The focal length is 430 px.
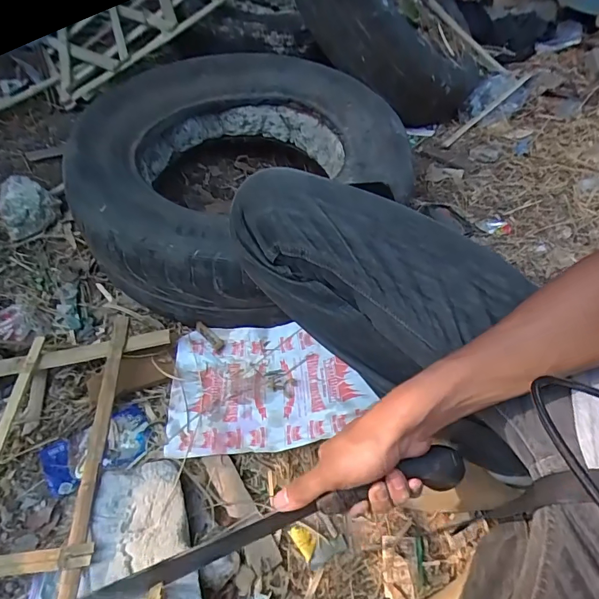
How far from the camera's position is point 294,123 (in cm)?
90.7

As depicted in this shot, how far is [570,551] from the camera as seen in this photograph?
30.3 cm

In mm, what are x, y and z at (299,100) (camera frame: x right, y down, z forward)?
(-1, -409, 878)

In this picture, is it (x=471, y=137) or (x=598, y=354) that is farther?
(x=471, y=137)

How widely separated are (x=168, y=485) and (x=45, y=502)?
175mm

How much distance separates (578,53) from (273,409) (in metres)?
1.473

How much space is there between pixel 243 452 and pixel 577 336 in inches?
16.40

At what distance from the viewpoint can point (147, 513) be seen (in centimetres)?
48.7

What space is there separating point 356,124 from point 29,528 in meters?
0.779

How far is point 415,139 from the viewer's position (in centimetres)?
112.3

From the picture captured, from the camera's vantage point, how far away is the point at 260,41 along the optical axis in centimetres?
110.7

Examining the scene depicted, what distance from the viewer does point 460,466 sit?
374 mm

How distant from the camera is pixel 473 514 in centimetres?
52.1

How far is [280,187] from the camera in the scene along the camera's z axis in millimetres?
405

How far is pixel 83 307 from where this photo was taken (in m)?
0.758

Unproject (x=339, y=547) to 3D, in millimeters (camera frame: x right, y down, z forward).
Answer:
(49, 301, 516)

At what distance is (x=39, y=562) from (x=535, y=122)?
1.327 m

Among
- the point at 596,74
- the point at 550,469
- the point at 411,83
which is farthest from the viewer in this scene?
the point at 596,74

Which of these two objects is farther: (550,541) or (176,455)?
(176,455)

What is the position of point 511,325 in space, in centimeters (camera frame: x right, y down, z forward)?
(16.7, 2.0, 33.6)

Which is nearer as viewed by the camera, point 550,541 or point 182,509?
point 550,541

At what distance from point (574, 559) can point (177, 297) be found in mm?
541

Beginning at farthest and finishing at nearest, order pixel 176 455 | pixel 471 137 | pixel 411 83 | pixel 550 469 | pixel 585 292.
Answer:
pixel 471 137, pixel 411 83, pixel 176 455, pixel 550 469, pixel 585 292
